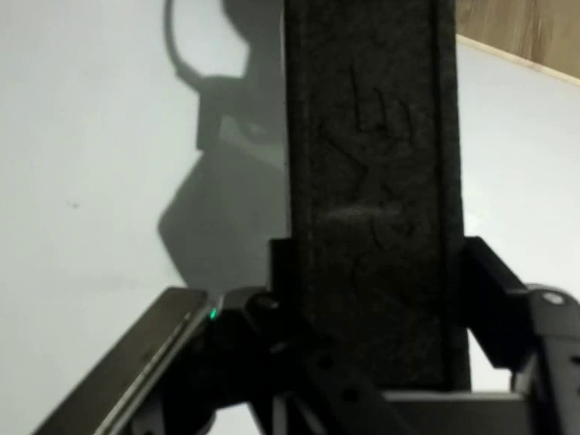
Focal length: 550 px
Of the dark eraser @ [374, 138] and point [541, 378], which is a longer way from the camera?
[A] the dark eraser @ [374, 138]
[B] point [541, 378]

A

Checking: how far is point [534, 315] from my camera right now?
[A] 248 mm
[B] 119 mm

B

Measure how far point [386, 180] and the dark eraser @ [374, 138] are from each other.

12 mm.

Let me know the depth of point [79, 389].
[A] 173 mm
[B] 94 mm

B

